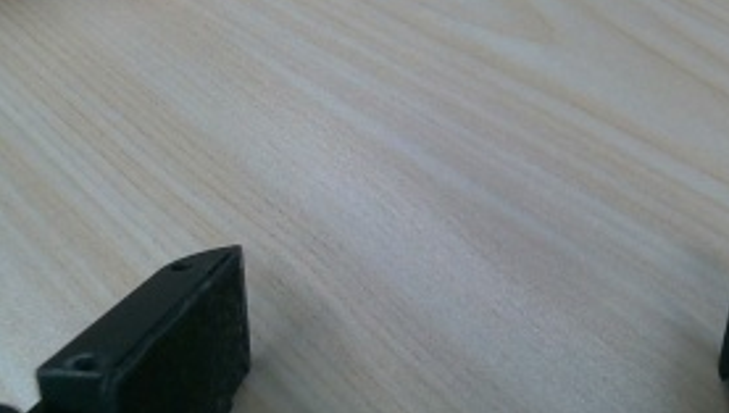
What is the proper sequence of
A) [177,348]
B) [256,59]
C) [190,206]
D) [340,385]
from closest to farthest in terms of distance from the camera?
[177,348] < [340,385] < [190,206] < [256,59]

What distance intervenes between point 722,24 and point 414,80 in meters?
0.08

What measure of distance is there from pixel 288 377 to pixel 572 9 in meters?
0.11

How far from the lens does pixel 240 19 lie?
0.494 ft

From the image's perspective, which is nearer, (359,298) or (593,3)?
(359,298)

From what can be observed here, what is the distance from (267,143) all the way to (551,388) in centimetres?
7.8

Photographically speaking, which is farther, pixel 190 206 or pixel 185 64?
pixel 185 64

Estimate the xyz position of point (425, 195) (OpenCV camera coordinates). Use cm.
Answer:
(1.3, -0.2, 11.9)

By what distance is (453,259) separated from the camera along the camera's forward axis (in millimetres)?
111

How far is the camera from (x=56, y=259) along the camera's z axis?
119 millimetres

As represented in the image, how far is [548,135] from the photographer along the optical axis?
12.4 cm

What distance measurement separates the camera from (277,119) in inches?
5.22

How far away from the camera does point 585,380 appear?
96mm

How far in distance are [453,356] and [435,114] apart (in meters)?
0.06

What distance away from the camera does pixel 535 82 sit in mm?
132

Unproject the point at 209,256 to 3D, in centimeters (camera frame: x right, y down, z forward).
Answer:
(-2.1, 0.7, 8.0)

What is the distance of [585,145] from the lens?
0.12 m

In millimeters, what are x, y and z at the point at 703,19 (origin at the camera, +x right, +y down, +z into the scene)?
(86, -48, 138)

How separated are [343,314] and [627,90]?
0.273 ft

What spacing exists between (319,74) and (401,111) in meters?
0.02

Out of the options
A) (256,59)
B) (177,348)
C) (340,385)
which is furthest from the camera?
(256,59)

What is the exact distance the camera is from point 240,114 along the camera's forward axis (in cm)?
13.4

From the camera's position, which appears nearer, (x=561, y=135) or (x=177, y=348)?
(x=177, y=348)
